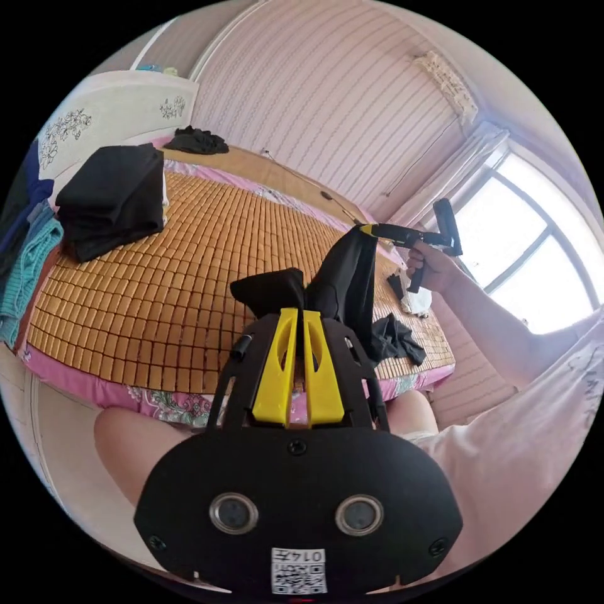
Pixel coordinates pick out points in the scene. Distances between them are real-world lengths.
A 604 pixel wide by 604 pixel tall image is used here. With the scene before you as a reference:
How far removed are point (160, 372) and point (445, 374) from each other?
108.8cm

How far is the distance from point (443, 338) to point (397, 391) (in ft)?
2.368

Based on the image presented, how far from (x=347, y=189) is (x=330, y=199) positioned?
1.965 ft

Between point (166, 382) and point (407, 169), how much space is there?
227.8cm

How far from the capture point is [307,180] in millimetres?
1205

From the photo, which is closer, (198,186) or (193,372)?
(193,372)

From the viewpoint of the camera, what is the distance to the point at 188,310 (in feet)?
0.884

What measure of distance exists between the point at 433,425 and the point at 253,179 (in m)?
1.186

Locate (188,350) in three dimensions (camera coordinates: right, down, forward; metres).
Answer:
(-0.178, 0.066, 0.236)

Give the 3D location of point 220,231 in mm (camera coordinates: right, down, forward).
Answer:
(-220, -202, 417)

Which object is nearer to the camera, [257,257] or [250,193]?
[257,257]

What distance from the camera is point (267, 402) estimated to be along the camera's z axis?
0.064 metres

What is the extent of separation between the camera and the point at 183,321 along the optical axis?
0.837 ft

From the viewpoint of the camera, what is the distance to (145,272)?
252 millimetres

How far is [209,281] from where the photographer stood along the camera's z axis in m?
0.322

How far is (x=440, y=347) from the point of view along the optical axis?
0.775 meters

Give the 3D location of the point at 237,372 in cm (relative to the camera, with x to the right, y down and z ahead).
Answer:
(-3.0, 3.0, 7.5)

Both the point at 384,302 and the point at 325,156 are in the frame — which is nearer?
the point at 384,302

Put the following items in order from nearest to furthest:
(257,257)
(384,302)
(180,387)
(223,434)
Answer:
(223,434) → (180,387) → (257,257) → (384,302)

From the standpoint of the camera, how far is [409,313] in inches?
29.76

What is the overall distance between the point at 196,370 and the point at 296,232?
55.1 centimetres

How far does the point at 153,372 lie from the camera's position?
0.189 m

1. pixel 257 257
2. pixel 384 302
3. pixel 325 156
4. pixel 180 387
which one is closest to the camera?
pixel 180 387
